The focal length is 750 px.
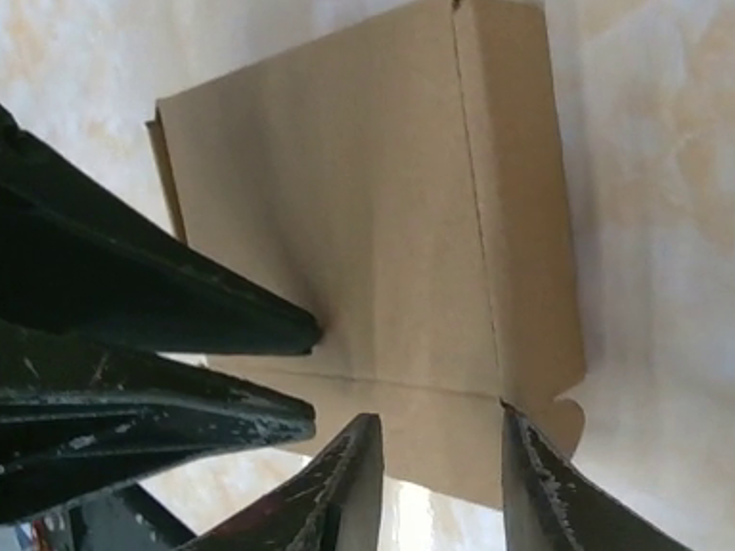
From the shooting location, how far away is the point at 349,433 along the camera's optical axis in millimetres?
129

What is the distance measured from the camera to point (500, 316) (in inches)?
5.96

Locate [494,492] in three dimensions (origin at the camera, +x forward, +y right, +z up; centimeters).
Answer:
(16.0, 2.8, -4.8)

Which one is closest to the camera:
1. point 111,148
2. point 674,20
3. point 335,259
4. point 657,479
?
point 674,20

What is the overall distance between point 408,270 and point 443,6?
2.18 inches

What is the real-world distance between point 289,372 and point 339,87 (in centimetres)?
8.3

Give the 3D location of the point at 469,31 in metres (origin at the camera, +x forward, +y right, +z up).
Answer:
(0.145, 0.020, 0.046)

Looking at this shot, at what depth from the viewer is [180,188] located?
23.7cm

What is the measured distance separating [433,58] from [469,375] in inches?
2.59

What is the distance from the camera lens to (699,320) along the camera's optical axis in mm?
144

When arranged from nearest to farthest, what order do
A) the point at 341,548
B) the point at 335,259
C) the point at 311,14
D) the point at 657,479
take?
the point at 341,548 → the point at 657,479 → the point at 335,259 → the point at 311,14

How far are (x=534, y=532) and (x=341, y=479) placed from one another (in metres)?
0.029

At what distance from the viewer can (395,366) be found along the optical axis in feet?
0.586

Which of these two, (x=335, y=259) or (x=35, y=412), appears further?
(x=335, y=259)

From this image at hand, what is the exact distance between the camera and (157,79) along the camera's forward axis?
29.1 cm

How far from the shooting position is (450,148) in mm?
152

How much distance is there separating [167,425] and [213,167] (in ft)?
0.264

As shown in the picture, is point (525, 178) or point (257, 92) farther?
point (257, 92)

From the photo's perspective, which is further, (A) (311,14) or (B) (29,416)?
(A) (311,14)

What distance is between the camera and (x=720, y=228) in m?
0.137

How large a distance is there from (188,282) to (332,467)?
81 millimetres

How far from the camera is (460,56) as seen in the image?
14.7 cm

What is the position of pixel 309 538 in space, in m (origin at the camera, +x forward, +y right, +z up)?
(0.086, -0.007, -0.030)
